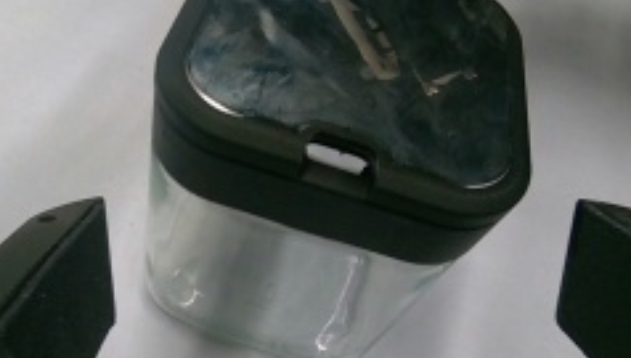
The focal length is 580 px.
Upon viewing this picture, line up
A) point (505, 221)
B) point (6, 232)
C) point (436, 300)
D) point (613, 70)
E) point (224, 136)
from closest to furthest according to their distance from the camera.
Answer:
point (224, 136), point (6, 232), point (436, 300), point (505, 221), point (613, 70)

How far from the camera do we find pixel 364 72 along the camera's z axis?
0.377ft

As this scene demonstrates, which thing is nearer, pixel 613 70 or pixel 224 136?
pixel 224 136

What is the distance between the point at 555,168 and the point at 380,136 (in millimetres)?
168

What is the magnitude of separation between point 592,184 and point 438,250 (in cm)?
16.8

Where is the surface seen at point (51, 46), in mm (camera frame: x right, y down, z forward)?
(-100, -50, 215)

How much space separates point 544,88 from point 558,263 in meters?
0.10

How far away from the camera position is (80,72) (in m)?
0.21

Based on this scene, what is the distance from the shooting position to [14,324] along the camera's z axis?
0.218ft

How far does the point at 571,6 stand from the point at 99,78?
0.26 metres

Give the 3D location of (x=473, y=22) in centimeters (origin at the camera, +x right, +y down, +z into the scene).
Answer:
(3.5, -3.5, 13.4)

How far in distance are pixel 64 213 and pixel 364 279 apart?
0.06 meters

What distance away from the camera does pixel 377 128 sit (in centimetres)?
10.7

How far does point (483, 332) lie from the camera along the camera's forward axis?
18.8 cm

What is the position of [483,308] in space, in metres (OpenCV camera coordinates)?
(0.056, 0.044, 0.194)

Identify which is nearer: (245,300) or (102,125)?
(245,300)

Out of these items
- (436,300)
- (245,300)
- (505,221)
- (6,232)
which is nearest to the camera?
(245,300)

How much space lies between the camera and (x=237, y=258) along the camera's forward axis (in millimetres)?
126

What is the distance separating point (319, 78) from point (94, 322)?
0.196ft

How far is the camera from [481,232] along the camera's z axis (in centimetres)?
10.8

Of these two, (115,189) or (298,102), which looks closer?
(298,102)

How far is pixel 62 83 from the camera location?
0.674 feet

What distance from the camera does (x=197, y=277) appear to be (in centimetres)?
13.9
